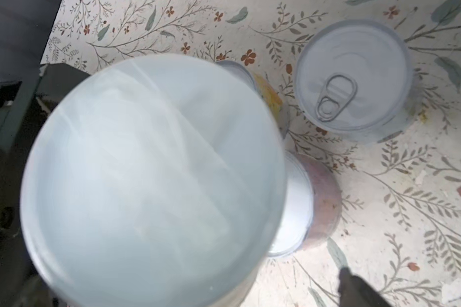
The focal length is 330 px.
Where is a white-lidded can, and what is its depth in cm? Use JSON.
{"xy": [354, 79], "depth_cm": 22.3}
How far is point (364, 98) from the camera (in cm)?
21.7
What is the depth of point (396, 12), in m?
0.270
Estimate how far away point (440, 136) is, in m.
0.235
